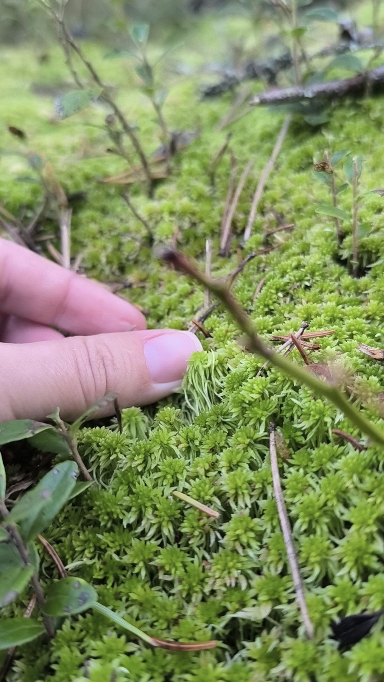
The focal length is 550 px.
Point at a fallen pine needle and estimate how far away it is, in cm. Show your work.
Pixel: (288, 536)
Edges: (269, 426), (308, 638)
Size in the image = √((308 - 269)² + (638 - 426)²) = 216 px
Actual size ≈ 4.2 cm
Depth = focal length × actual size / size in the image = 550 × 4.2 / 216 = 10.7 cm
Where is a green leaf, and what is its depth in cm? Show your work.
Pixel: (57, 498)
Edges: (24, 539), (72, 461)
Size in the image = √((72 - 24)² + (539 - 461)²) = 92 px
Actual size ≈ 1.8 cm
Depth = focal length × actual size / size in the image = 550 × 1.8 / 92 = 10.8 cm
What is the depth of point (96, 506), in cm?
12.1
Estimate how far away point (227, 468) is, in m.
0.12
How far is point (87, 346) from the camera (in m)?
0.14
